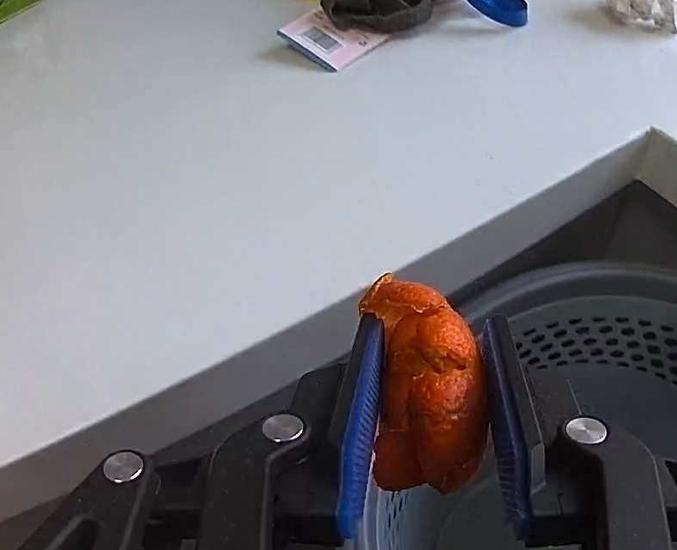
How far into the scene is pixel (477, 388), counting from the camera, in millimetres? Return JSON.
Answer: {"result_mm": 101}
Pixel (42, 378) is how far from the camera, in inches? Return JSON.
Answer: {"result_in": 7.1}
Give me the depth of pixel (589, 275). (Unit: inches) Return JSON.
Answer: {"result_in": 10.1}
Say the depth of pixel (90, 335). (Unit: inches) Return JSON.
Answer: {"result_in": 7.5}
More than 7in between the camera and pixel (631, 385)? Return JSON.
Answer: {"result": true}
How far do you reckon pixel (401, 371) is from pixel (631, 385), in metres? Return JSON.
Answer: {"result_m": 0.283}
